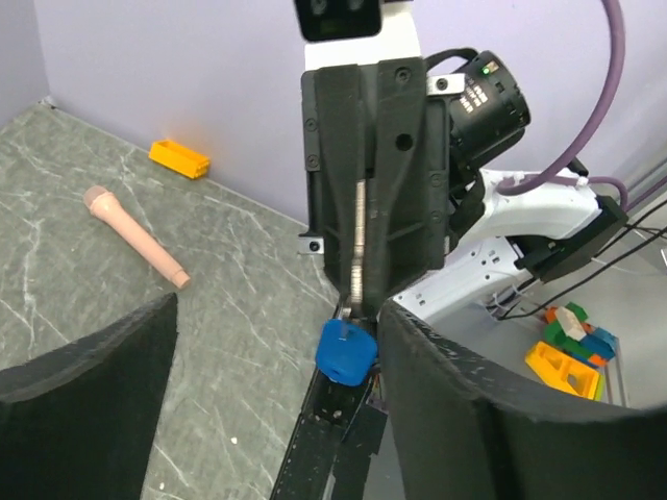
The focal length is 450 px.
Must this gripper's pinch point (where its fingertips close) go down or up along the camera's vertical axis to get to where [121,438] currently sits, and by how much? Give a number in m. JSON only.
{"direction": "down", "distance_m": 0.025}

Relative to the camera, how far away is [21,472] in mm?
62

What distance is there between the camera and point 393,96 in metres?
0.203

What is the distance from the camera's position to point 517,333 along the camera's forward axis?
91.2 cm

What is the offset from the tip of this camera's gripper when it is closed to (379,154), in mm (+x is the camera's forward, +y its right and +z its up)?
(48, 38, 59)

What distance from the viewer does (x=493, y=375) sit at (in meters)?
0.088

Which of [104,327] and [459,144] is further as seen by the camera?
[104,327]

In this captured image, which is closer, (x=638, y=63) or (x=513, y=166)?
(x=638, y=63)

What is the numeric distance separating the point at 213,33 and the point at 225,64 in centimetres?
5.0

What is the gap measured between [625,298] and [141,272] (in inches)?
40.50

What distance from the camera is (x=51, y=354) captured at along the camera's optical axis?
8.8 centimetres

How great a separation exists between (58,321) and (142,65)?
18.34 inches

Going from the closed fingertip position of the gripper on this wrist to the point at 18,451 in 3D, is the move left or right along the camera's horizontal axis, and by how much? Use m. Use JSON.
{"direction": "left", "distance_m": 0.027}

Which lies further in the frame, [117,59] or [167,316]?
[117,59]

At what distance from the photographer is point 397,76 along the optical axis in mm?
206

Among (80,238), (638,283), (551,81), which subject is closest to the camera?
(551,81)

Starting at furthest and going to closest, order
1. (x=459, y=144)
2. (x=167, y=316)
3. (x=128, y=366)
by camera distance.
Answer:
(x=459, y=144) → (x=167, y=316) → (x=128, y=366)

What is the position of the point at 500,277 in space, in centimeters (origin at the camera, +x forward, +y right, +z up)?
(54.0, 19.3, -3.2)

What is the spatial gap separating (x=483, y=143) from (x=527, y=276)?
29.6 centimetres

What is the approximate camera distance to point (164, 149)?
2.772 ft

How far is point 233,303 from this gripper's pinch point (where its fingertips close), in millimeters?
609

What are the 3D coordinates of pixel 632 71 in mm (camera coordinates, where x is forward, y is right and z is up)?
(637, 400, 241)

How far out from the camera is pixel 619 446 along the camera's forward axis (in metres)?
0.046

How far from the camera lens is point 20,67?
2.531 ft

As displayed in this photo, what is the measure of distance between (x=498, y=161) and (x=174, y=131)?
0.598 m

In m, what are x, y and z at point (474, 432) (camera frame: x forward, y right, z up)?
(0.072, 0.022, -0.029)

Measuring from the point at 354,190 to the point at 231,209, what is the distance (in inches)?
27.48
